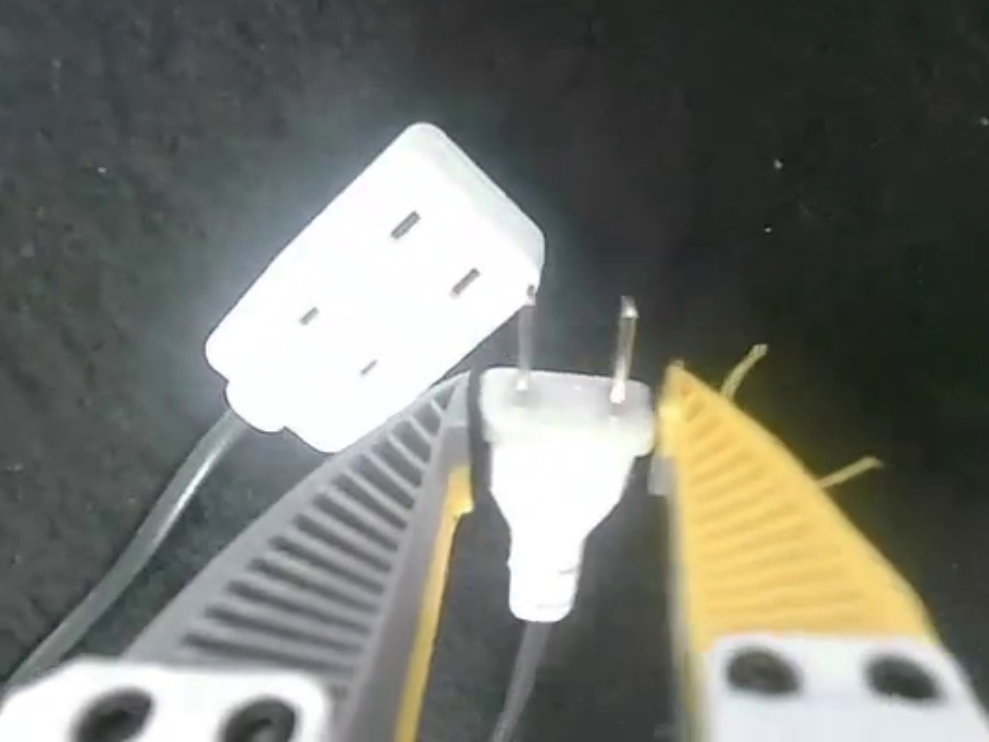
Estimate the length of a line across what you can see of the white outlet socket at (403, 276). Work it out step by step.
Actual size ≈ 5.9 cm
Opposite edges: (253, 424), (496, 186)
Apparent size = √((496 - 253)² + (424 - 186)²) = 340 px
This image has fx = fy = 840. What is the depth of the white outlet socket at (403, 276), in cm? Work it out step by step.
Distance = focal length · actual size / apparent size = 840 · 5.9 / 340 = 14.6 cm
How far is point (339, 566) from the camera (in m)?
0.088
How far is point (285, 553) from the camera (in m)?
0.089
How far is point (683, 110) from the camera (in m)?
0.145
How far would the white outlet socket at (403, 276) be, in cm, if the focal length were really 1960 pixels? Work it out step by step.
Distance = focal length · actual size / apparent size = 1960 · 5.9 / 340 = 34.0 cm
